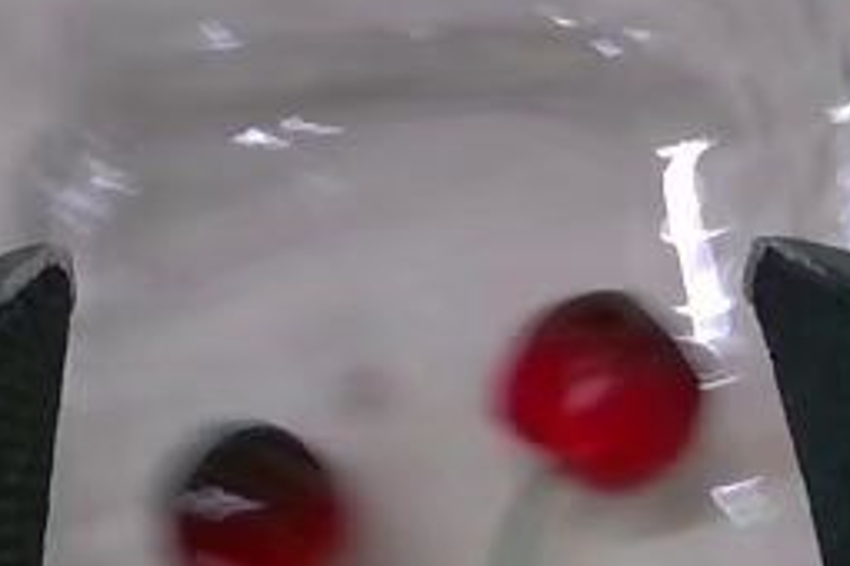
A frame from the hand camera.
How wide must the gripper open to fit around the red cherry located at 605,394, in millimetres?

29 millimetres.

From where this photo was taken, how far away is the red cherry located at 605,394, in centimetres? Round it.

19 centimetres.

